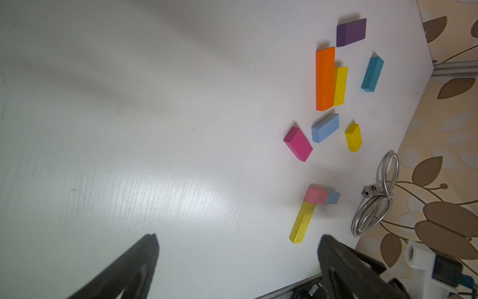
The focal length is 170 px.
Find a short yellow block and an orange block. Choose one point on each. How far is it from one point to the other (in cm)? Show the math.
Short yellow block: at (306, 211), depth: about 34.8 cm
Orange block: at (324, 55), depth: about 25.5 cm
Gap in the image plane: about 25.6 cm
Depth gap = 34.8 - 25.5 = 9.3 cm
Total distance = sqrt(gap in the image plane^2 + depth gap^2) = sqrt(25.6^2 + 9.3^2) = 27.2 cm
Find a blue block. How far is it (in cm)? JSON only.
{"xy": [376, 63], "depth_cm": 33.4}
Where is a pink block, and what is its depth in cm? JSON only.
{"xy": [296, 140], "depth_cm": 27.2}
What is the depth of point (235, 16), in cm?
18.5
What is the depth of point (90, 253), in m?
0.173
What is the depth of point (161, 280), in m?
0.227
